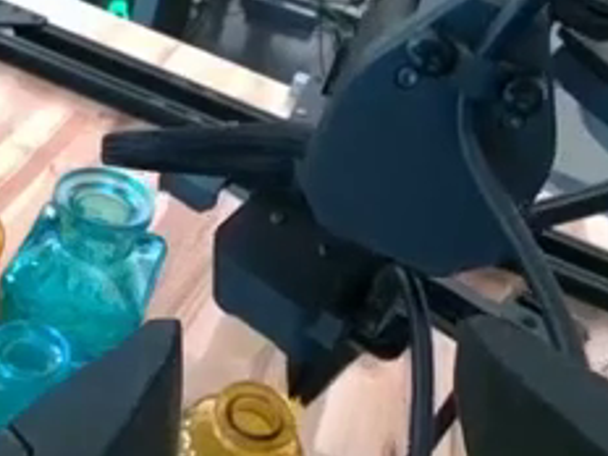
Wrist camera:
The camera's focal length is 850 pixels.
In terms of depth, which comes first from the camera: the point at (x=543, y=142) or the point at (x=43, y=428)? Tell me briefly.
The point at (x=43, y=428) is closer.
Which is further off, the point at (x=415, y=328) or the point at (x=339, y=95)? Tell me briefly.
The point at (x=415, y=328), I'd say.
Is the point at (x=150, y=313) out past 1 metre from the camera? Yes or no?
No.
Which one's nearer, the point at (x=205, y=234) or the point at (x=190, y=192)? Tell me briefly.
It's the point at (x=190, y=192).
